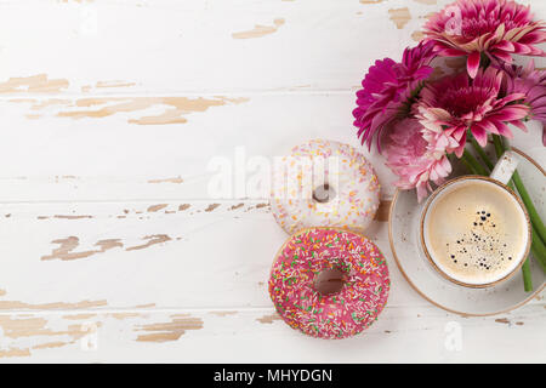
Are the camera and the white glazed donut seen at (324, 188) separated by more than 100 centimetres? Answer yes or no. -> no
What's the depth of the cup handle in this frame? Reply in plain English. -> I'd say 48.3 centimetres.
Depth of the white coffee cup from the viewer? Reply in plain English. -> About 48.8 centimetres.
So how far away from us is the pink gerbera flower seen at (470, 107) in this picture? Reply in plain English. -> Estimated at 47.8 centimetres.
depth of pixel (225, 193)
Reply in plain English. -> It's 53.5 centimetres away.
